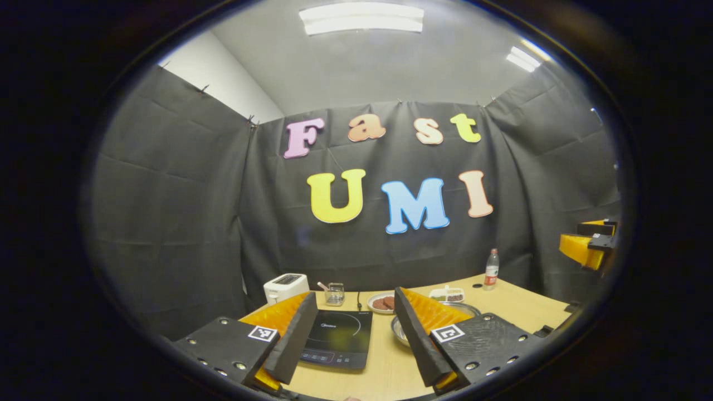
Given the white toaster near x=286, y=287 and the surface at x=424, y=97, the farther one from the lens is the surface at x=424, y=97.
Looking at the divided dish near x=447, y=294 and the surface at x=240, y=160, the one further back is the surface at x=240, y=160.
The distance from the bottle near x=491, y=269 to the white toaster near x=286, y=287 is 91.6 cm.
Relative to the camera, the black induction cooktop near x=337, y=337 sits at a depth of 41.1 cm.
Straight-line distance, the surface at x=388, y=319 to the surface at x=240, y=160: 149.2 cm.
